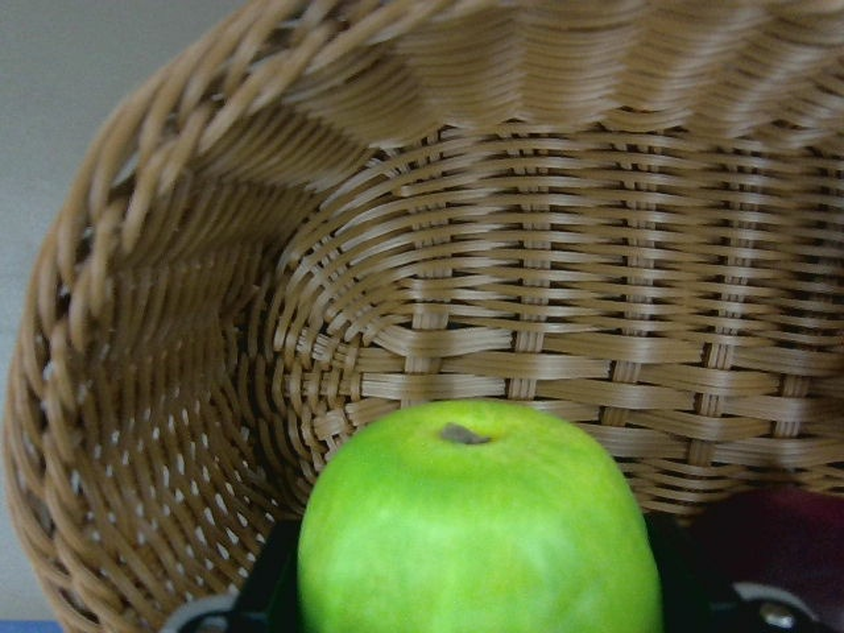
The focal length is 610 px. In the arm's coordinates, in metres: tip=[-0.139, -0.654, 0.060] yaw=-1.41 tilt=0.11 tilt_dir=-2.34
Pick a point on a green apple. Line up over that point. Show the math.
Green apple: pixel (464, 514)
Spot straight below the gripper: (450, 459)
Error right in the picture ≈ -0.006 m (measured in the arm's xy plane; from this camera angle, the point appears right of the landing spot)
Error up in the picture ≈ 0.026 m (measured in the arm's xy plane; from this camera angle, the point appears below the landing spot)
Picture right, in the arm's axes = (cos(yaw), sin(yaw)) = (cos(-1.41), sin(-1.41)) = (0.160, -0.987)
Picture up, in the arm's axes = (-sin(yaw), cos(yaw)) = (0.987, 0.160)
Move = error right × picture right + error up × picture up = -0.006 × (0.160, -0.987) + 0.026 × (0.987, 0.160) = (0.025, 0.010) m
Goal = tip + move = (-0.139, -0.654) + (0.025, 0.010) = (-0.114, -0.644) m
Length of the move = √(0.025² + 0.010²) = 0.027 m
Lined up before the move (within 0.02 m)? 0.027 ≥ 0.02, so no
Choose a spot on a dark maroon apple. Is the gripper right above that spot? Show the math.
Dark maroon apple: pixel (778, 537)
Spot straight below the gripper: (450, 459)
Error right in the picture ≈ 0.095 m
Error up in the picture ≈ -0.014 m
Picture right, in the arm's axes = (cos(yaw), sin(yaw)) = (cos(-1.41), sin(-1.41)) = (0.160, -0.987)
Picture up, in the arm's axes = (-sin(yaw), cos(yaw)) = (0.987, 0.160)
Move = error right × picture right + error up × picture up = 0.095 × (0.160, -0.987) + (-0.014) × (0.987, 0.160) = (0.001, -0.096) m
Goal = tip + move = (-0.139, -0.654) + (0.001, -0.096) = (-0.138, -0.750) m
Length of the move = √(0.001² + (-0.096)²) = 0.096 m
Lined up (within 0.02 m)? 0.096 ≥ 0.02, so no
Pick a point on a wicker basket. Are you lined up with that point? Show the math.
Wicker basket: pixel (367, 207)
Spot straight below the gripper: (450, 459)
Error right in the picture ≈ -0.025 m
Error up in the picture ≈ 0.084 m
Picture right, in the arm's axes = (cos(yaw), sin(yaw)) = (cos(-1.41), sin(-1.41)) = (0.160, -0.987)
Picture up, in the arm's axes = (-sin(yaw), cos(yaw)) = (0.987, 0.160)
Move = error right × picture right + error up × picture up = -0.025 × (0.160, -0.987) + 0.084 × (0.987, 0.160) = (0.079, 0.038) m
Goal = tip + move = (-0.139, -0.654) + (0.079, 0.038) = (-0.060, -0.616) m
Length of the move = √(0.079² + 0.038²) = 0.088 m
Lined up (within 0.02 m)? 0.088 ≥ 0.02, so no
